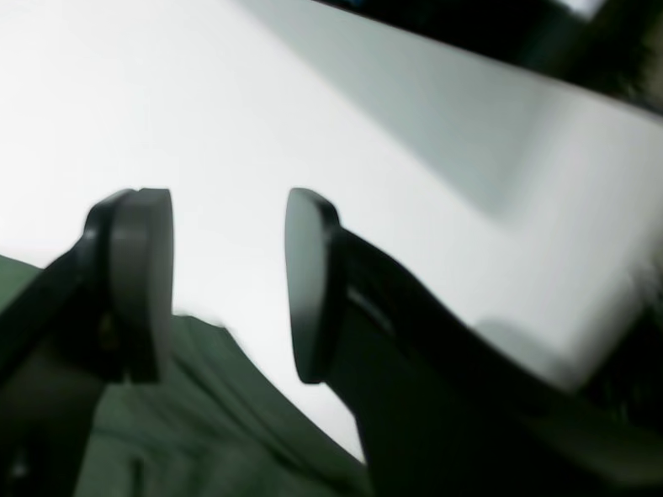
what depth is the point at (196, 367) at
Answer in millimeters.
261 mm.
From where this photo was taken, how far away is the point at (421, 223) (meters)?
0.260 m from the camera.
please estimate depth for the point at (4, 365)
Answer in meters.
Looks like 0.057 m.
